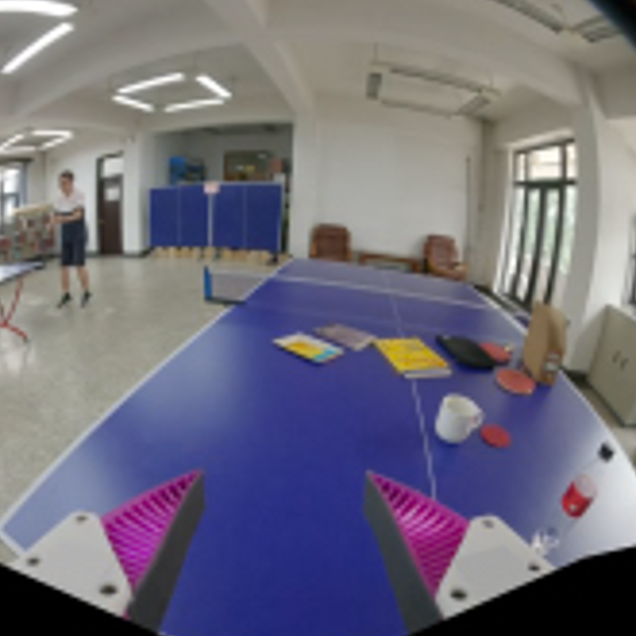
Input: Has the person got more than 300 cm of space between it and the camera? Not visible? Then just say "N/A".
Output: yes
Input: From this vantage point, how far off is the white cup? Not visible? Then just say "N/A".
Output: 70 cm
